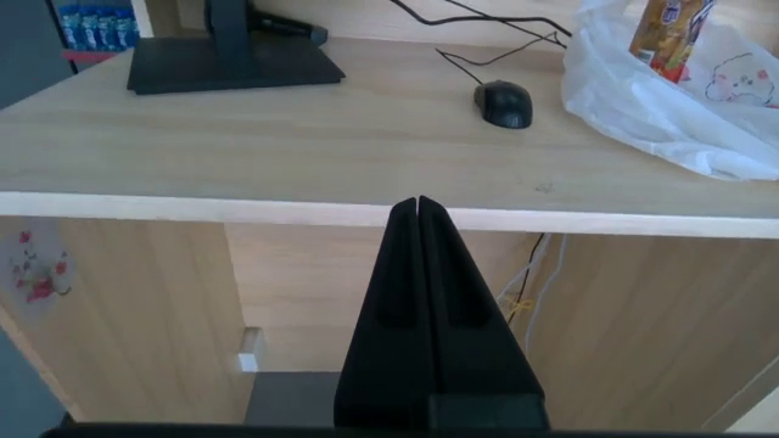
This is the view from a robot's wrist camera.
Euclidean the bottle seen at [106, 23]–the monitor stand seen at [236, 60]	0.923 metres
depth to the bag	0.337 metres
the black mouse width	0.056 metres
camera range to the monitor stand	0.472 metres
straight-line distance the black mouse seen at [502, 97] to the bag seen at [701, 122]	0.175 metres
